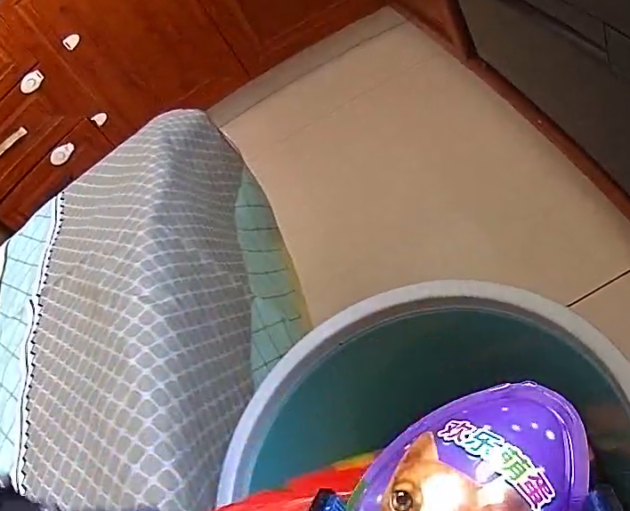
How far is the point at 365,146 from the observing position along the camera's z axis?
3.760 ft

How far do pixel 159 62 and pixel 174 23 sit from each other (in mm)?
111

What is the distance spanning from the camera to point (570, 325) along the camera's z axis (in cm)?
23.5

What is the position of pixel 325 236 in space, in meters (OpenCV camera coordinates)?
(0.019, -0.035, 1.037)

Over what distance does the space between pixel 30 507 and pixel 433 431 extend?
0.150 metres

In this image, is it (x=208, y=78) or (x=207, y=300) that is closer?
(x=207, y=300)

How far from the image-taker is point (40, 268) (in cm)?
45.5

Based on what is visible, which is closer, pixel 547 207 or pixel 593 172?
pixel 593 172

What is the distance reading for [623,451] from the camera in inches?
8.75

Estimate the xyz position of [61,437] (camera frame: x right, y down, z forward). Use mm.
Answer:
(-163, 100, 302)

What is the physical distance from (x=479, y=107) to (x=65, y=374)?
942 mm

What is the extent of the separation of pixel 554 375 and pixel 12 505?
268 millimetres

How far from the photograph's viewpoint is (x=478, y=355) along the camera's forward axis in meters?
0.307

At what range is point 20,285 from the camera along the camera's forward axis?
464 mm

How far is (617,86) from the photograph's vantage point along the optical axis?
510 millimetres

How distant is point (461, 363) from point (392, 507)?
0.759 ft

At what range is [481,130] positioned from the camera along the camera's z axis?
3.301ft

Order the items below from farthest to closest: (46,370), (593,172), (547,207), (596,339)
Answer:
(547,207), (593,172), (46,370), (596,339)

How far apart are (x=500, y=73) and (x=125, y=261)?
781 millimetres

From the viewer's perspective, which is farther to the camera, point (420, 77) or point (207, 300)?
point (420, 77)

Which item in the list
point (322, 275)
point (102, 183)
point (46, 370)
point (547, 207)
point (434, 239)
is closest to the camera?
point (46, 370)

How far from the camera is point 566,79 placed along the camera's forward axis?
0.641 m

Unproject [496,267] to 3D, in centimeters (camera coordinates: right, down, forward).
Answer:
(27.5, 1.4, 80.8)
